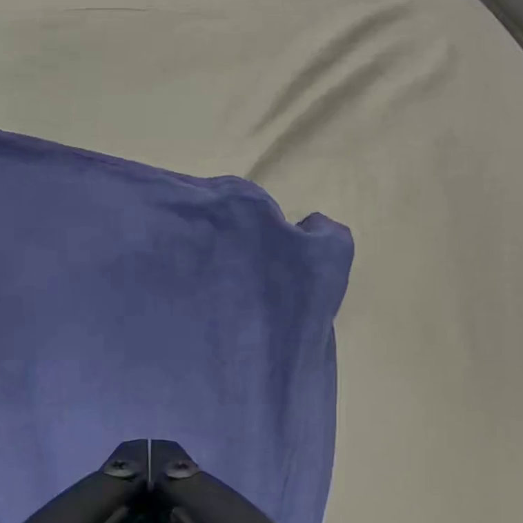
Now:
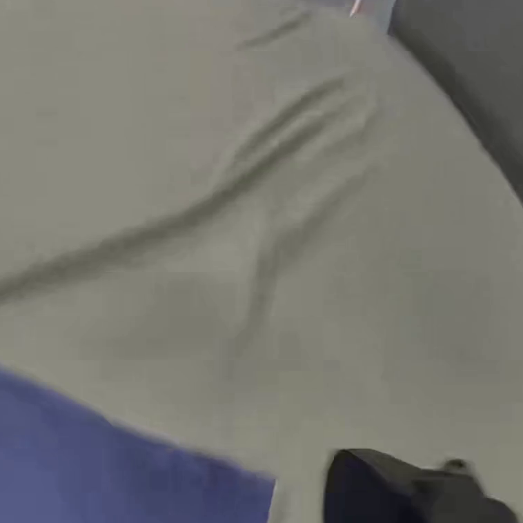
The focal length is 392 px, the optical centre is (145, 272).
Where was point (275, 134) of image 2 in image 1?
[329, 69]
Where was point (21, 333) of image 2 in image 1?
out of view
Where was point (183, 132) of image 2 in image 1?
[196, 62]
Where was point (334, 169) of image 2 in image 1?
[411, 125]
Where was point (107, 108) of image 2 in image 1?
[89, 31]
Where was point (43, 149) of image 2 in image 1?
out of view
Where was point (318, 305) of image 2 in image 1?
[396, 353]
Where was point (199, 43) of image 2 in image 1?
out of view
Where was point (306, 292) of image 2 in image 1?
[380, 331]
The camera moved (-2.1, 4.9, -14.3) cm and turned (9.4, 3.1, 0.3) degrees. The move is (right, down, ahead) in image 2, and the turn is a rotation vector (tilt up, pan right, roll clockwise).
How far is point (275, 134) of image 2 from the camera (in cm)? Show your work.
Match in image 1: (329, 69)
Lens distortion: too large to triangulate
Estimated depth ≈ 48.7 cm
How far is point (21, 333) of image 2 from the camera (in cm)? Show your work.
Match in image 1: out of view, so can't triangulate
Estimated depth ≈ 30.2 cm
